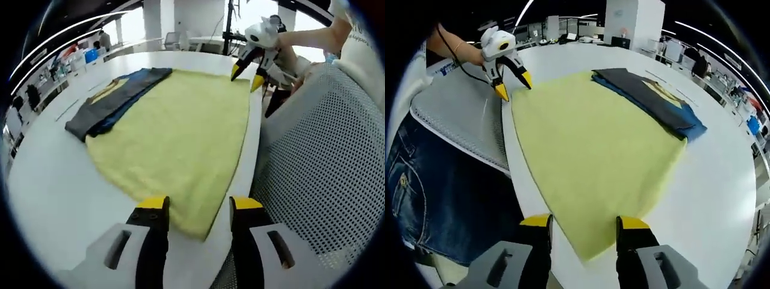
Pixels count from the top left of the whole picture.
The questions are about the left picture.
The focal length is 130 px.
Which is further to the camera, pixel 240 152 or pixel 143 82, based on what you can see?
pixel 143 82

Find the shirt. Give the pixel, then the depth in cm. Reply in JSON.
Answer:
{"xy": [174, 131], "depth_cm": 18.4}

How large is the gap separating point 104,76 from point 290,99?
674 millimetres

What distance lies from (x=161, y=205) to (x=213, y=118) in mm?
155

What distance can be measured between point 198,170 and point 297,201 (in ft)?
0.38

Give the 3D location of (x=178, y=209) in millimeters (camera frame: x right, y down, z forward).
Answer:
(-19, 67, 116)

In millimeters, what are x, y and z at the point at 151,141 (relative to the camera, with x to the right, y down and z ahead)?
(-65, -2, 171)

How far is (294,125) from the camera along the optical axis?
0.14m

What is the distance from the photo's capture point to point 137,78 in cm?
31.9

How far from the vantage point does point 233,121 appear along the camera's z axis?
202 mm

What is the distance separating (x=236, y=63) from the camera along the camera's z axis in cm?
28.0

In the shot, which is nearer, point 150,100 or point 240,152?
point 240,152

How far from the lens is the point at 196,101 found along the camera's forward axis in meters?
0.24

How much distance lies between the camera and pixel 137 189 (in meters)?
0.13

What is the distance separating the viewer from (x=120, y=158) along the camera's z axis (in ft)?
0.49

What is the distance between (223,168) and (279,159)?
0.08 metres

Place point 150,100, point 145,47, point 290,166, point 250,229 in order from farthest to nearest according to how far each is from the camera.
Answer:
point 145,47
point 150,100
point 290,166
point 250,229

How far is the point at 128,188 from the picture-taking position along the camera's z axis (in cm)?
12.6
